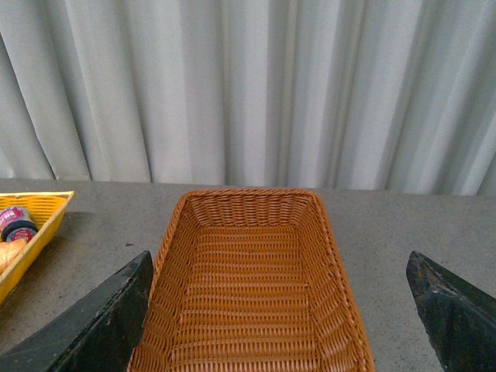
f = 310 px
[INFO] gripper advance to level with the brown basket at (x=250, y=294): 22 centimeters
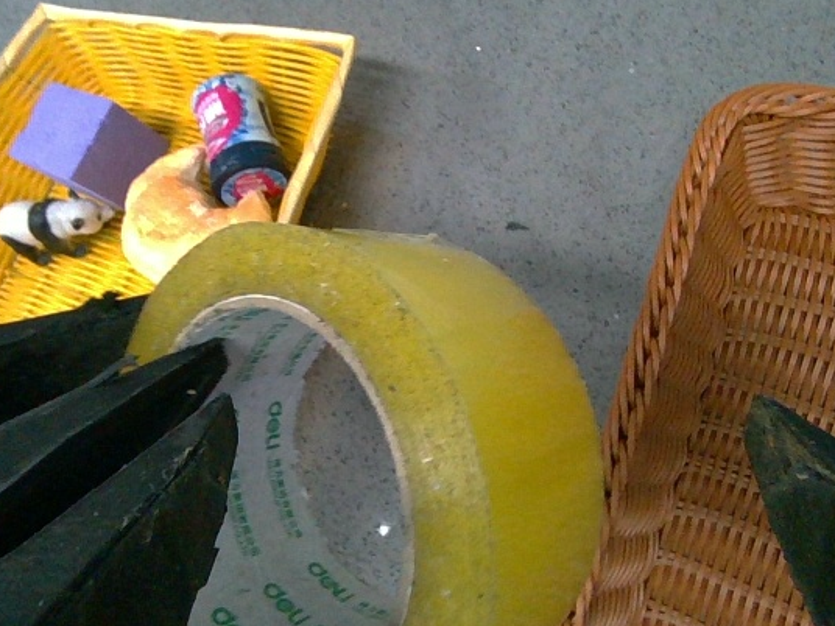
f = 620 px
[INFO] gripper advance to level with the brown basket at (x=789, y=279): 18 centimeters
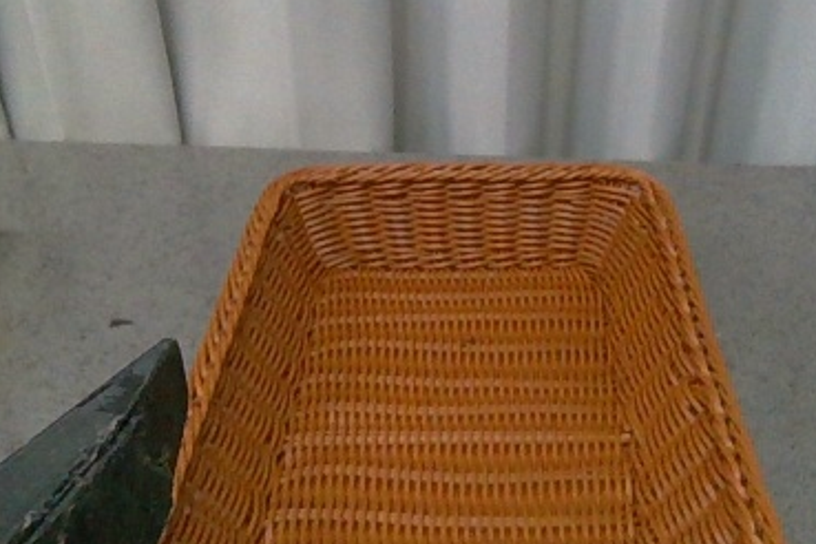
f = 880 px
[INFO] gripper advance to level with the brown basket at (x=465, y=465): 22 centimeters
